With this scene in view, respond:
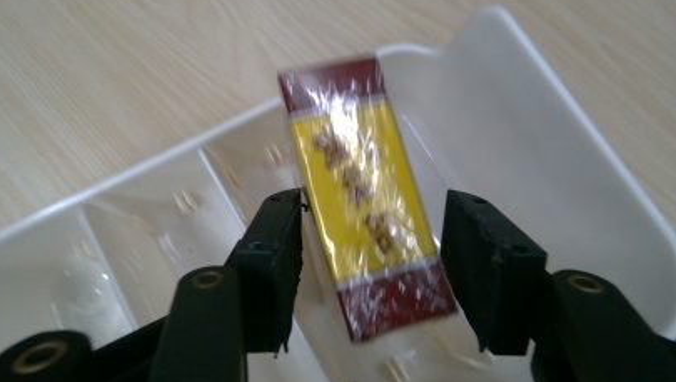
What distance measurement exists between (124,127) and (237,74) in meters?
0.07

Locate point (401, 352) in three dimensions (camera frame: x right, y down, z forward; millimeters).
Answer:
(33, 84, 188)

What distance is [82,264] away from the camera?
0.601 feet

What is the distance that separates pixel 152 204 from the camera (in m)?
0.19

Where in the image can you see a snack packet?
(358, 182)

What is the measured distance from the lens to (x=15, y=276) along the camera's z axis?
17.9cm

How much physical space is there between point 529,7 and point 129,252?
28.7cm

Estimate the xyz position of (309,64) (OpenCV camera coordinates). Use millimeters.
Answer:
(-17, -77, 219)

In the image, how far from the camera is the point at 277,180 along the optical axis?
0.20m

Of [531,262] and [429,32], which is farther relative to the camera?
[429,32]

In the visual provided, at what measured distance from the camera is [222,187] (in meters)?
0.19

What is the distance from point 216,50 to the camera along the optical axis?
21.6 cm

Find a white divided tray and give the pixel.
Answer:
[518, 115]

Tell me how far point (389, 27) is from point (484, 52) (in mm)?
60

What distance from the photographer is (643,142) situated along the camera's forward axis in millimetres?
223

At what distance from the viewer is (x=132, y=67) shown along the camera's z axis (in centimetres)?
21.0

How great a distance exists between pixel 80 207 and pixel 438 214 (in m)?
0.19

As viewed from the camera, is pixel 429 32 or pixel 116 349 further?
pixel 429 32

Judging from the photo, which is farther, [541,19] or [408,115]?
[541,19]
